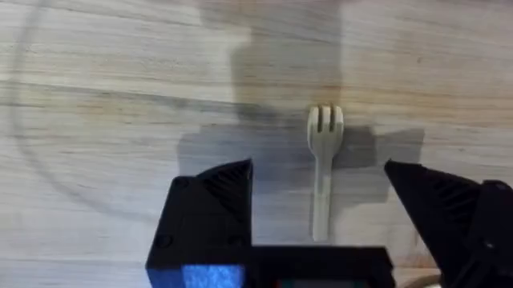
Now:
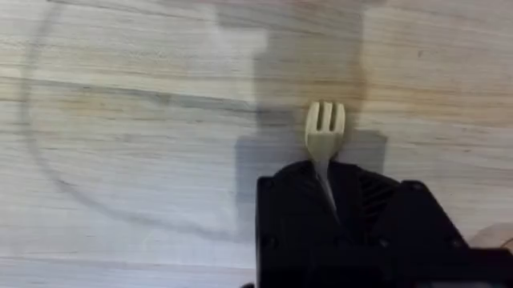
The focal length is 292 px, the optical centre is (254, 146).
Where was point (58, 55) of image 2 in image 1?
[78, 62]
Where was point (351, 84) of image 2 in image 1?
[356, 88]
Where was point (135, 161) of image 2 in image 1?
[150, 163]
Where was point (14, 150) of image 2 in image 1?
[32, 155]
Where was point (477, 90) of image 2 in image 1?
[470, 94]
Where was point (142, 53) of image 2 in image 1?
[160, 60]
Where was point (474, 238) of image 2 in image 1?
hidden
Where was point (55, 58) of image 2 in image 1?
[75, 64]
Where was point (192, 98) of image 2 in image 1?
[207, 103]
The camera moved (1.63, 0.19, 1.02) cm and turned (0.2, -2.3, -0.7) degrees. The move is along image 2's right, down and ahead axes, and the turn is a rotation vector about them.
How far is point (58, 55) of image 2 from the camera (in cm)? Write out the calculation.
Same point in image 1: (78, 62)
Lens distortion: small
Without the rotation = (78, 62) rotated by (-0.2, 2.3, 0.7) degrees = (95, 63)
Parallax in x = 95 − 58 = 37 px
Pixels from centre = 95 − 254 = -159 px
Depth = (focal length × move right − pixels from centre × move ahead) / parallax = (292 × 1.63 − (-159) × 1.02) / 37 = (475.96 − (-162.18)) / 37 = 638.14 / 37 = 17.2 cm
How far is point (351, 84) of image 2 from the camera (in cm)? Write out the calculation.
Same point in image 1: (356, 88)
Lens distortion: small
Without the rotation = (356, 88) rotated by (-0.2, 2.3, 0.7) degrees = (370, 90)
Parallax in x = 370 − 351 = 19 px
Pixels from centre = 370 − 254 = 116 px
Depth = (focal length × move right − pixels from centre × move ahead) / parallax = (292 × 1.63 − 116 × 1.02) / 19 = (475.96 − 118.32) / 19 = 357.64 / 19 = 18.8 cm
